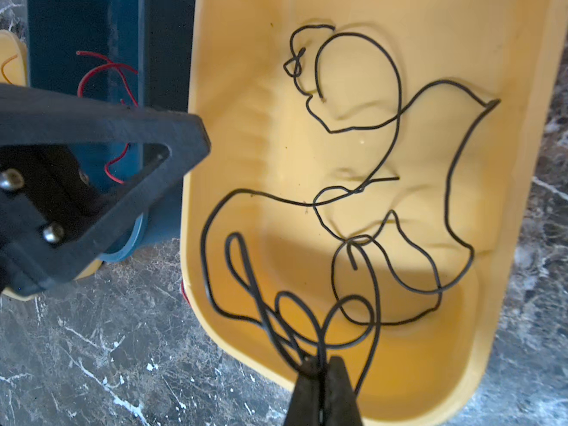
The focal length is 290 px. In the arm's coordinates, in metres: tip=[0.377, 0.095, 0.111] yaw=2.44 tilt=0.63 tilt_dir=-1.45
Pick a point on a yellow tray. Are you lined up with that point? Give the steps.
Yellow tray: at (468, 16)
Going straight down, the gripper lands at: (393, 289)
Gap right in the picture: about 0.038 m
Gap up in the picture: about 0.141 m
Picture right, in the arm's axes = (cos(yaw), sin(yaw)) = (cos(2.44), sin(2.44)) = (-0.764, 0.645)
Picture up, in the arm's axes = (-sin(yaw), cos(yaw)) = (-0.645, -0.764)
Move = gap right * picture right + gap up * picture up = 0.038 * (-0.764, 0.645) + 0.141 * (-0.645, -0.764) = (-0.120, -0.083) m
New position = tip + move = (0.377, 0.095) + (-0.120, -0.083) = (0.257, 0.012) m
Length of the move = sqrt((-0.120)^2 + (-0.083)^2) = 0.146 m
Lined up (within 0.02 m)? 0.146 >= 0.02, so no
